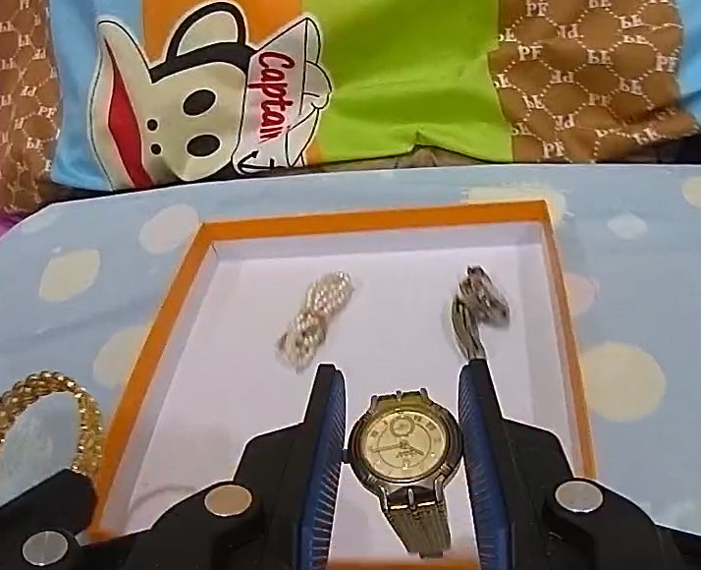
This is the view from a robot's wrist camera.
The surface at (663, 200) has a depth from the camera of three hundred forty-seven millimetres.
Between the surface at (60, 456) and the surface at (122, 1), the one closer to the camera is the surface at (60, 456).
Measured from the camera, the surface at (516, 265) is three hundred thirty millimetres away.
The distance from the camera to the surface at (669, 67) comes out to three hundred sixty millimetres.
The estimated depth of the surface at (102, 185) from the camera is five hundred five millimetres.
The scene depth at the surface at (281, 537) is seventy-eight millimetres.
